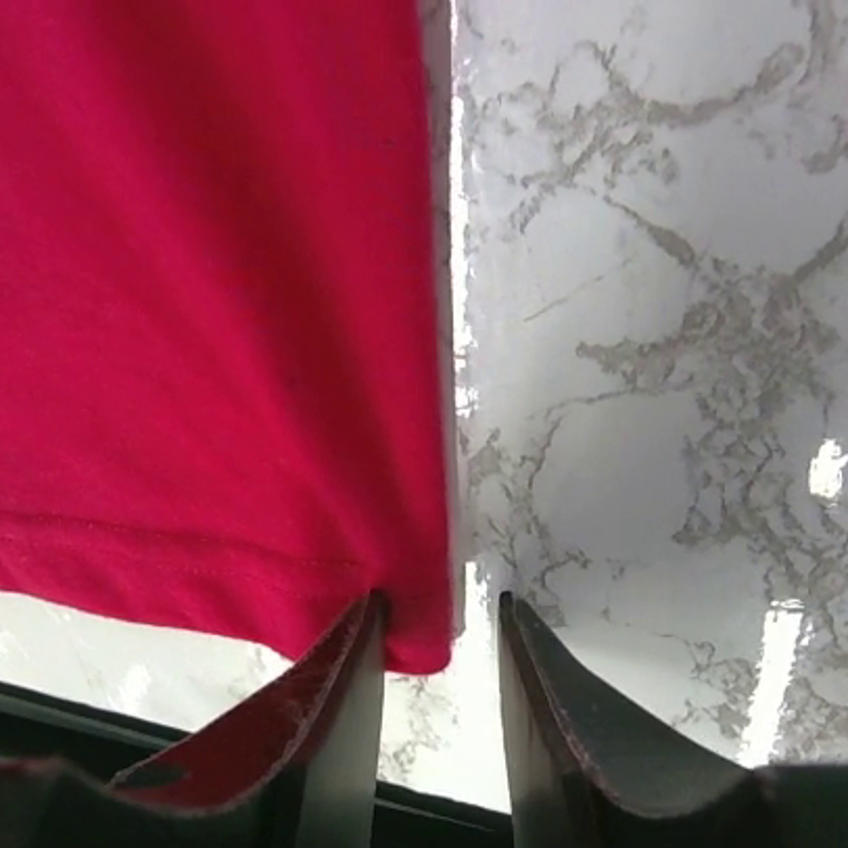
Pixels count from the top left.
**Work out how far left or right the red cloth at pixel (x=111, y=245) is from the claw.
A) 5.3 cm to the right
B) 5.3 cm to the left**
B

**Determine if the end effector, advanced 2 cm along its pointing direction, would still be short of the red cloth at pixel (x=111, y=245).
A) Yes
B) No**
A

